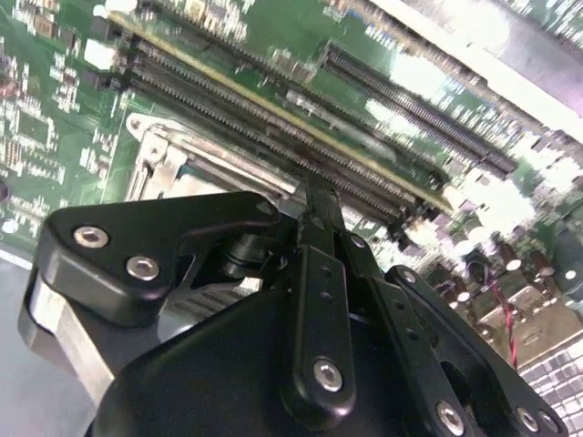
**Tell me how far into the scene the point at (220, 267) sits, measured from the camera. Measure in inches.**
4.2 inches

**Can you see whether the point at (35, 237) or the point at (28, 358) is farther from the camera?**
the point at (35, 237)

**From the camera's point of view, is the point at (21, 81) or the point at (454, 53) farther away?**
the point at (21, 81)

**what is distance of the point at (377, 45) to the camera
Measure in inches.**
5.3 inches

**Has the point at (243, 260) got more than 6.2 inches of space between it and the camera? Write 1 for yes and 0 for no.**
0

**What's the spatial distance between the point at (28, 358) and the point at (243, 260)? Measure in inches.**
6.2 inches

